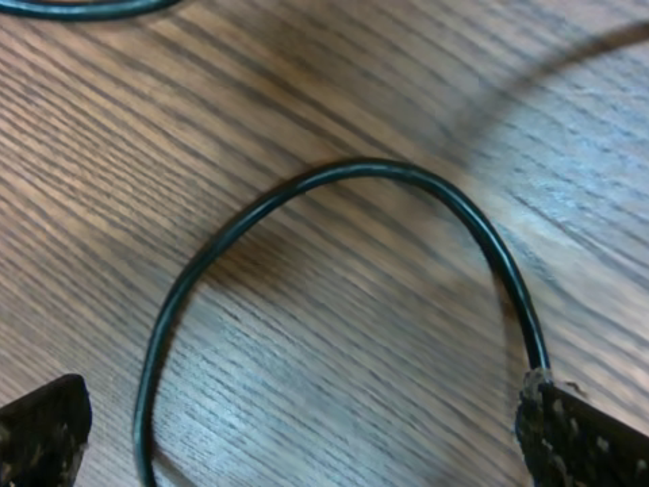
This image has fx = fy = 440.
> Tell me how far into the scene the spot at pixel (164, 217) sits, measured from the camera.
A. 5.8 cm
B. 12.5 cm
C. 2.7 cm
B
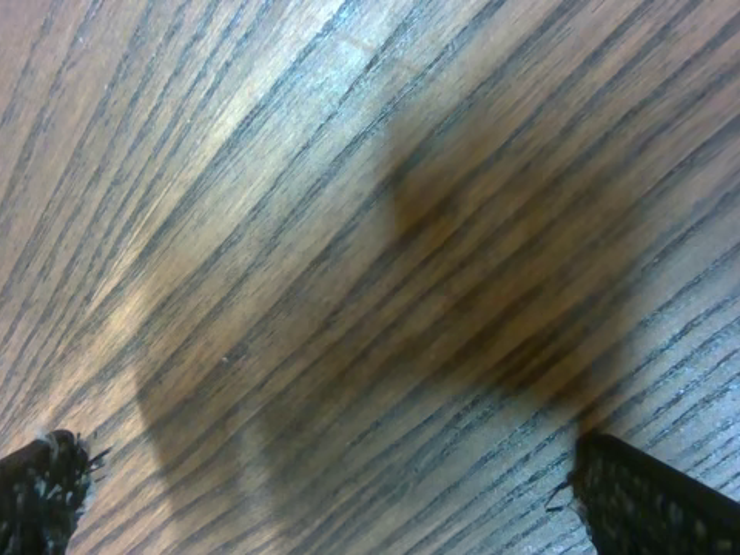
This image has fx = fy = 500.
> Tell me how far into the scene the spot at pixel (481, 30) sits, measured from the camera.
A. 8.3 cm
B. 4.1 cm
A
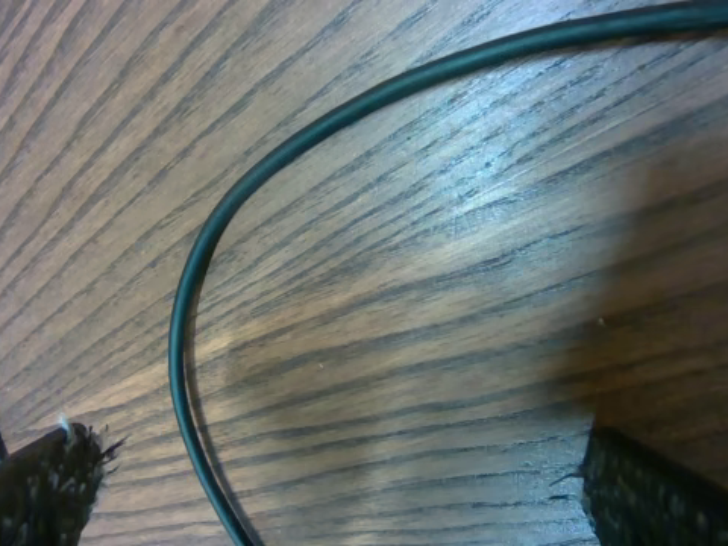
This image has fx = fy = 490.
> Tell me how far into the scene the spot at pixel (284, 287) sits, measured from the camera.
A. 8.4 cm
B. 12.0 cm
B
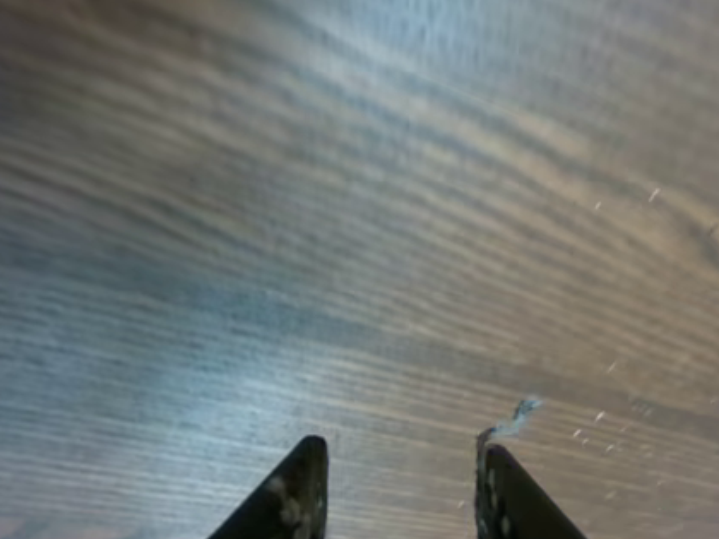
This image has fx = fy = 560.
> Tell me how far into the scene the spot at pixel (192, 450) sits, measured from the camera.
A. 35.8 cm
B. 154.2 cm
C. 17.3 cm
D. 74.3 cm
C
